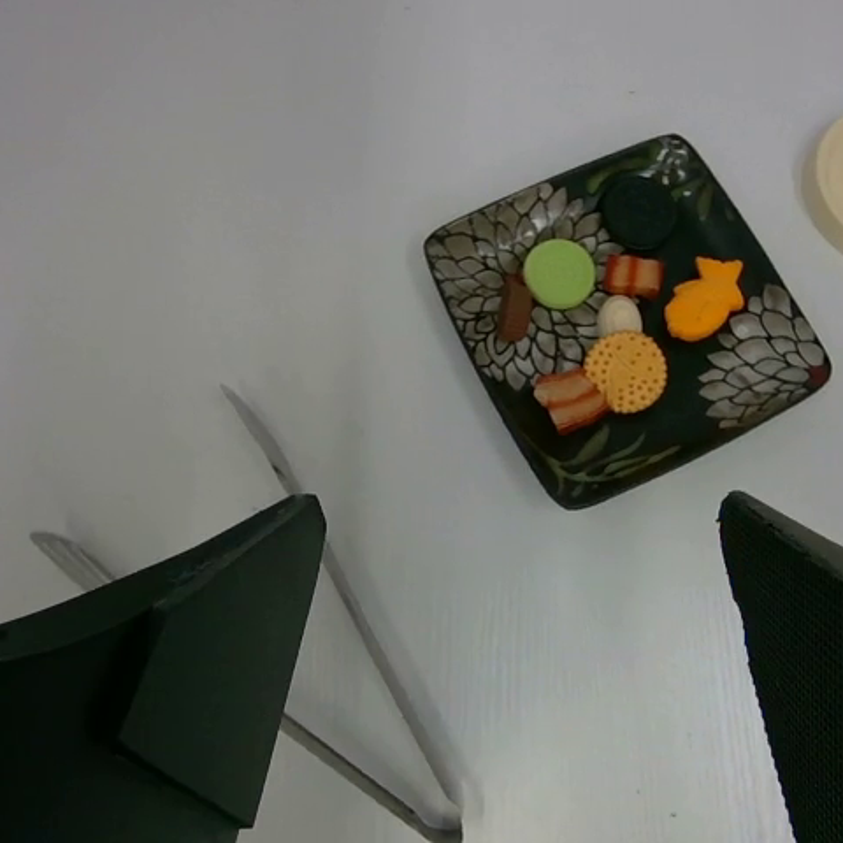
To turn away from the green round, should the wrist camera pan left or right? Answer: left
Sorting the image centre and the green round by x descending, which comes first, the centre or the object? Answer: the object
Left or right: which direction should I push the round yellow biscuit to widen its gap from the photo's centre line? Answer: right
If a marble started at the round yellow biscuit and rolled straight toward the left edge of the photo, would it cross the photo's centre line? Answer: yes
